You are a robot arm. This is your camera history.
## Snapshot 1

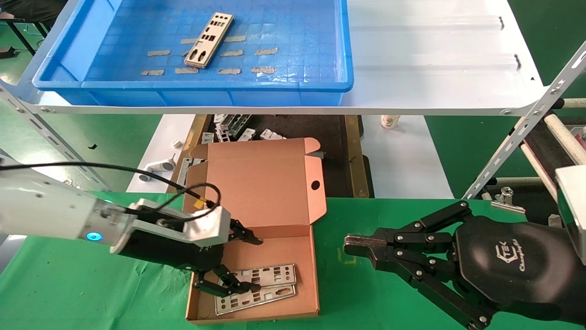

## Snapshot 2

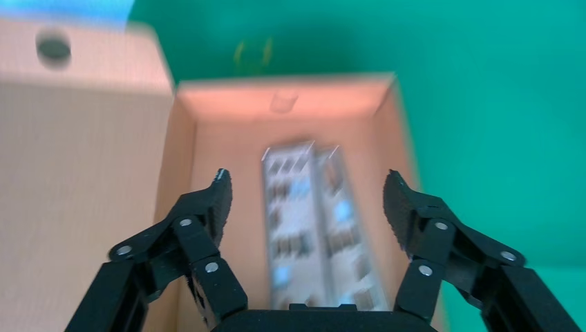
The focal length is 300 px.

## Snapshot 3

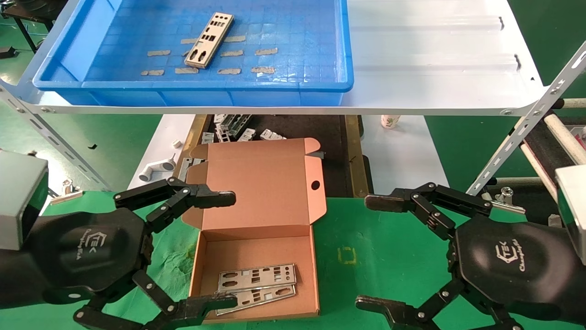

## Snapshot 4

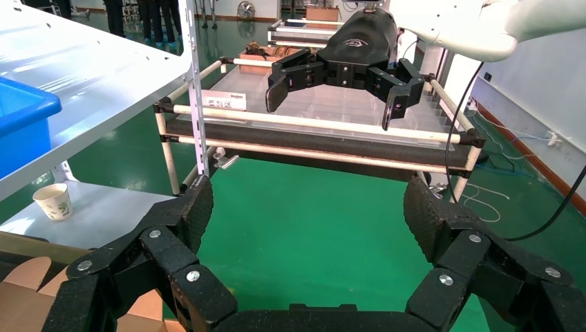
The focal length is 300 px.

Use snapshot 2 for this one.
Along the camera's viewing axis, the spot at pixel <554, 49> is 13 in out.
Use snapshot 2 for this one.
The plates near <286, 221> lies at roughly 10 in from the camera.
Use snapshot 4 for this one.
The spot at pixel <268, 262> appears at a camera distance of 22 in.
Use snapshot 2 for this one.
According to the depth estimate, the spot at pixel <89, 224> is 8 in from the camera.
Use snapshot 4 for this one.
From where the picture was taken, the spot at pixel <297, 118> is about 40 in away.
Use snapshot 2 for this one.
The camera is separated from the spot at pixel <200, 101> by 10 in.
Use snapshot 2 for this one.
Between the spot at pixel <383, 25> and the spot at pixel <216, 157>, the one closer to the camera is the spot at pixel <216, 157>.
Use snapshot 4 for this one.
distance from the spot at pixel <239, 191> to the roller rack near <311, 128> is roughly 17 in
